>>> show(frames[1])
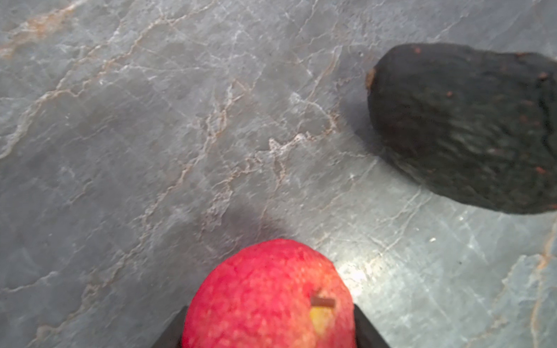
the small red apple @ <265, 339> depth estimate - 5.8 cm
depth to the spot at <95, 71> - 10.9 cm
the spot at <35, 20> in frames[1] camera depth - 10.8 cm
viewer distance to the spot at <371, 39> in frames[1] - 13.3 cm
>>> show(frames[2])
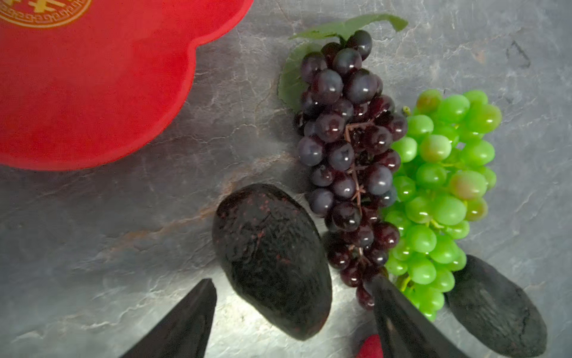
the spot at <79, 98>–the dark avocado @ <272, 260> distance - 13.7 cm
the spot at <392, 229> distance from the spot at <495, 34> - 28.5 cm
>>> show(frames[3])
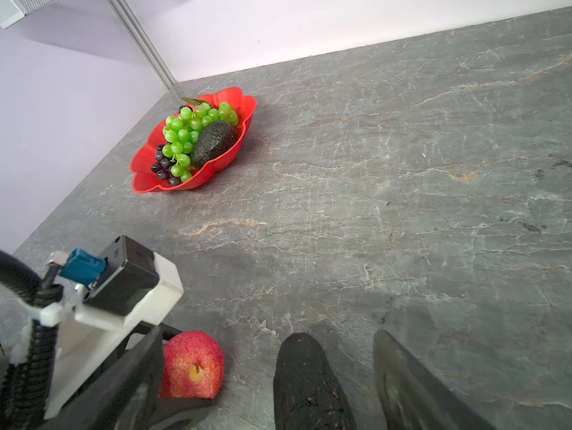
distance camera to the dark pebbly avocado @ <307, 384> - 16.1 cm
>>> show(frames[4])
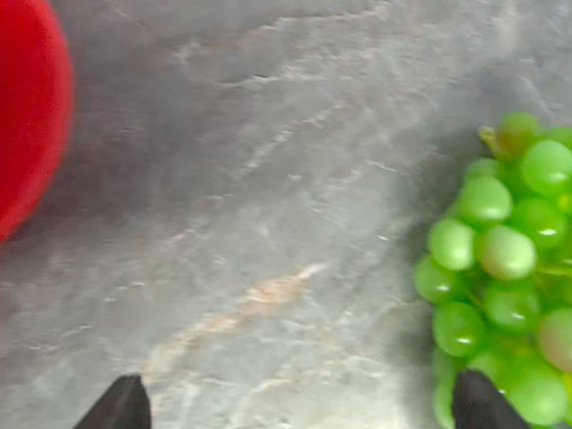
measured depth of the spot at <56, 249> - 19.1 cm
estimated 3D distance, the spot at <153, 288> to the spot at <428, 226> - 12.0 cm
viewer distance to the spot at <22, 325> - 19.0 cm
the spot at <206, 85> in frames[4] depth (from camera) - 20.0 cm
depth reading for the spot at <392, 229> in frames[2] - 14.3 cm
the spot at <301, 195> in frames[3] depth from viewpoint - 31.6 cm
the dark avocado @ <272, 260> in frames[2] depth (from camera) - 9.3 cm
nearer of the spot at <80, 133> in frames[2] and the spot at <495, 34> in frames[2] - the spot at <80, 133> in frames[2]
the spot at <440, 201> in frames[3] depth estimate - 25.3 cm
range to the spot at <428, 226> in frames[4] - 22.0 cm
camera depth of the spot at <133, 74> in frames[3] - 70.8 cm
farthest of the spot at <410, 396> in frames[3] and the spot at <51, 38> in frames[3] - the spot at <51, 38> in frames[3]
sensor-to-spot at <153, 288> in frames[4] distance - 19.9 cm
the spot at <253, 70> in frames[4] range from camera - 20.3 cm
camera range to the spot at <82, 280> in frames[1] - 9.6 cm
